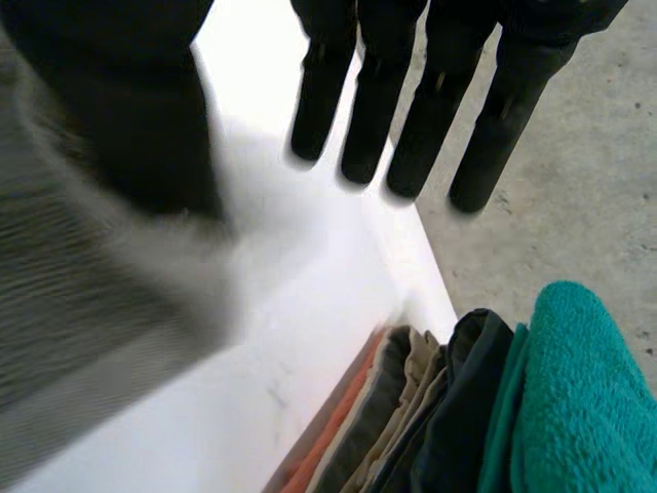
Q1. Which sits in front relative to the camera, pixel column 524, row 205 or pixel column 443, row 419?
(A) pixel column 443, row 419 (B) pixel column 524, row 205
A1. A

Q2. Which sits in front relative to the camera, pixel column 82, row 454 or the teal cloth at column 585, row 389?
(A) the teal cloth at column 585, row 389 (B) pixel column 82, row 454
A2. B

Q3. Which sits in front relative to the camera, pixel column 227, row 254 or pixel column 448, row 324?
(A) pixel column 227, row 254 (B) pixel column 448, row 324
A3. A

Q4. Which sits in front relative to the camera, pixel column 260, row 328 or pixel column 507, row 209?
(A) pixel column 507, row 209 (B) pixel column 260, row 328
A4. B

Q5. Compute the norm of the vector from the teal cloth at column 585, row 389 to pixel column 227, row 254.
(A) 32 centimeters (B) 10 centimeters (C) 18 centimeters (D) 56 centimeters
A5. C

